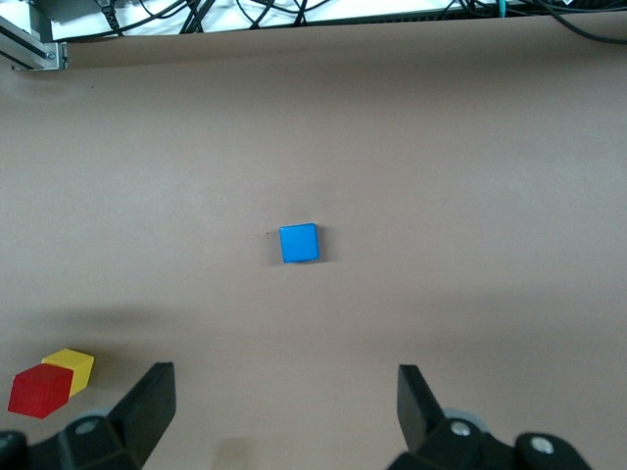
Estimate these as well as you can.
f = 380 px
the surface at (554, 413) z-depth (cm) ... 55.9
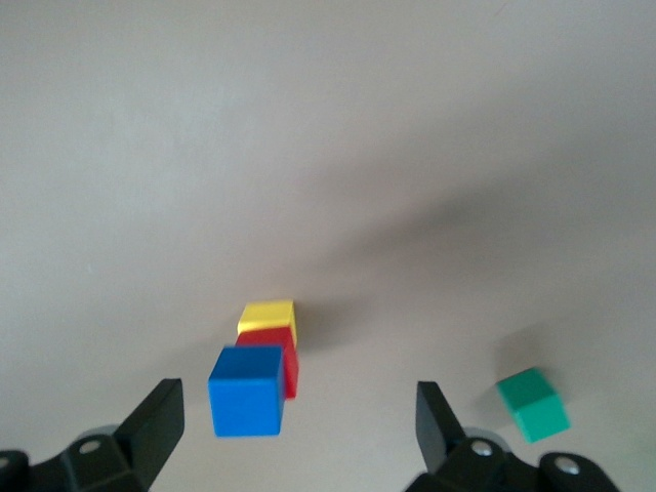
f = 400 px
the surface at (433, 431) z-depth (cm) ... 12.3
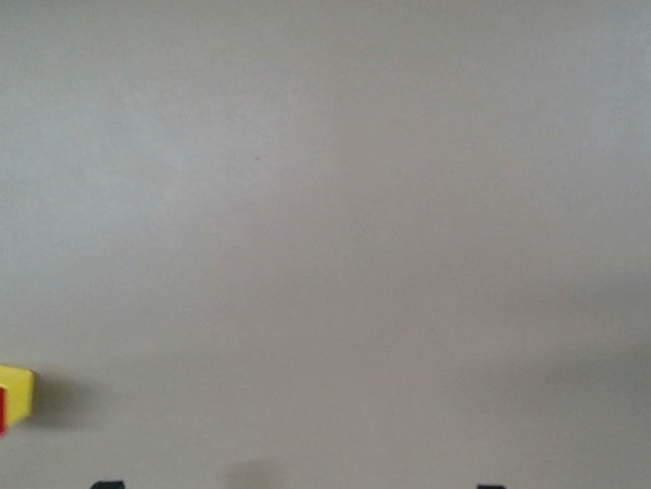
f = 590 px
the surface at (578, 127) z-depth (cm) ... 57.0
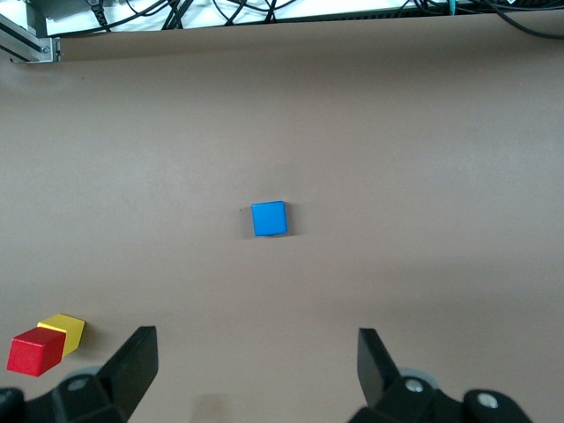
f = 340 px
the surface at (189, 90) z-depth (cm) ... 57.2
